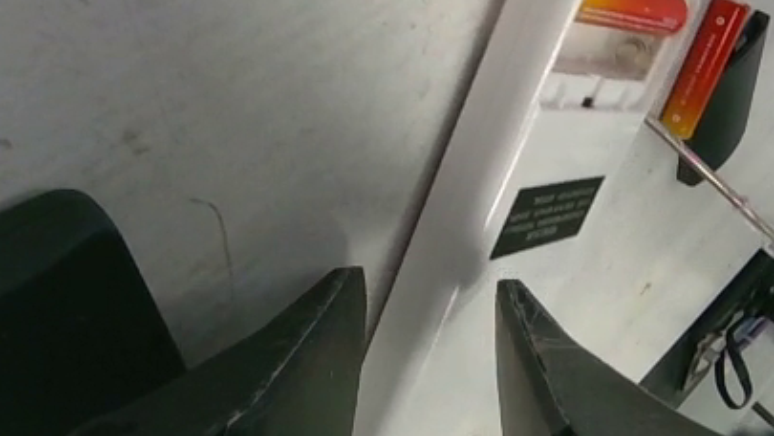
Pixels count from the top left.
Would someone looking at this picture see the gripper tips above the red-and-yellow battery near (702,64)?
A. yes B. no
B. no
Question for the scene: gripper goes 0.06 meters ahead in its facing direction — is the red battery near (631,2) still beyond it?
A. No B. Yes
A. No
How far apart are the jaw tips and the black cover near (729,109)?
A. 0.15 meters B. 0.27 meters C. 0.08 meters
A. 0.15 meters
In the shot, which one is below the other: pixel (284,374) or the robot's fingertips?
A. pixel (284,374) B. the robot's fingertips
A. pixel (284,374)
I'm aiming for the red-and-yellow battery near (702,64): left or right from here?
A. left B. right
B. right
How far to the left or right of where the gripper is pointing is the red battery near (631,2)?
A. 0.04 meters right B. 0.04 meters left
A. 0.04 meters right
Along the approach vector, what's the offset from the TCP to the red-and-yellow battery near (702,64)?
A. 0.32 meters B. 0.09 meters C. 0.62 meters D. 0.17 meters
B. 0.09 meters
